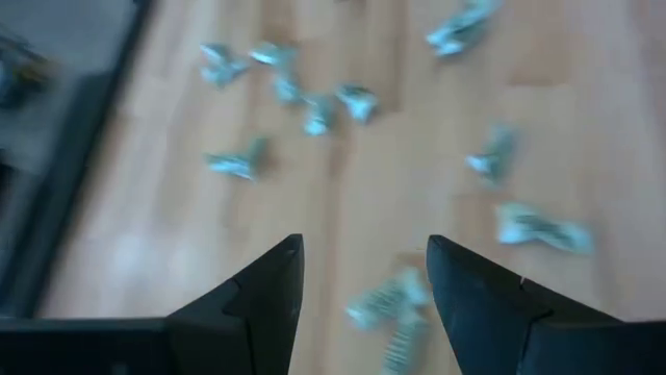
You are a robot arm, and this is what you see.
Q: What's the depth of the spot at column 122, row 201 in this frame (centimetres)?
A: It's 39.6 cm away.
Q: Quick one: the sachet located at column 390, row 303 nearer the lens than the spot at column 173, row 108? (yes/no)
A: Yes.
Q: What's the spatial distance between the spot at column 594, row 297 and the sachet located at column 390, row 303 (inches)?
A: About 5.1 in.
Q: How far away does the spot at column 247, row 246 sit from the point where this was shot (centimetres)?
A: 31.4 cm or so.
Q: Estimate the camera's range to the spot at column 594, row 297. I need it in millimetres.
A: 210 mm from the camera.
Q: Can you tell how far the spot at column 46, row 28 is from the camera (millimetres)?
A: Estimated at 2597 mm.
